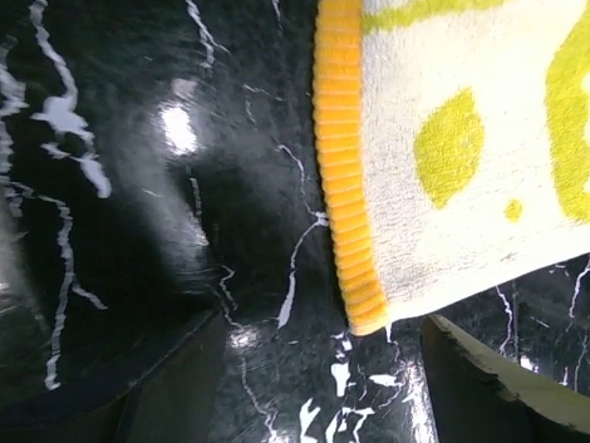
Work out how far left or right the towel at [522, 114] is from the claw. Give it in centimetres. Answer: 7.3 to the right
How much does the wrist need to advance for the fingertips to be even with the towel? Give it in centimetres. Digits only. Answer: 7.8
